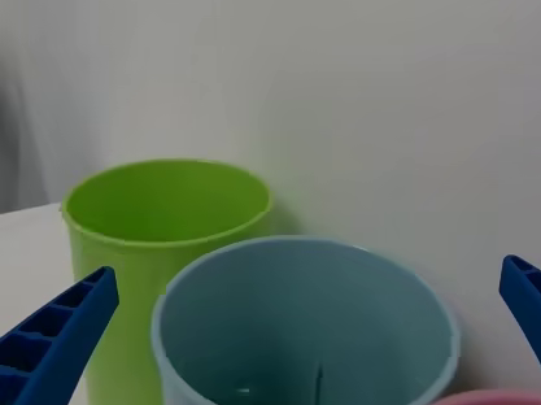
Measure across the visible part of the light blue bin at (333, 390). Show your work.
Physical size: about 13.2 cm
Endpoints: (164, 390), (445, 390)
Apparent size = 445 - 164 = 281 px
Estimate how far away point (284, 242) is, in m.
0.354
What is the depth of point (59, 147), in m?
1.046
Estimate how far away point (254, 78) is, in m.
0.464
